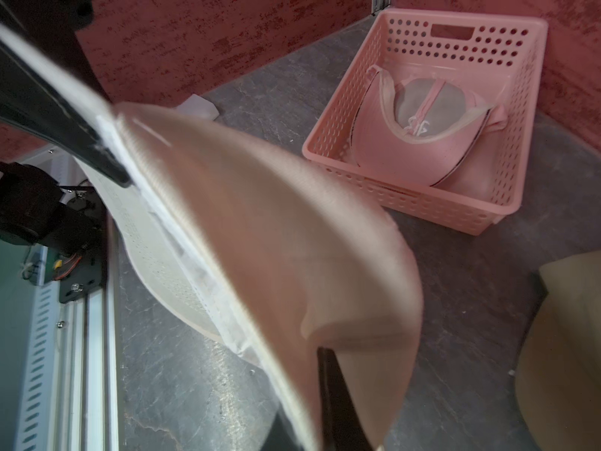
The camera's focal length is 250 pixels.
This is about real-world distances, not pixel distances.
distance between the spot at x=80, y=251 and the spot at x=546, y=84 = 794 mm.
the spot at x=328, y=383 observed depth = 78 mm.
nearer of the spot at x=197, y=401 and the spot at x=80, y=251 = The spot at x=197, y=401.
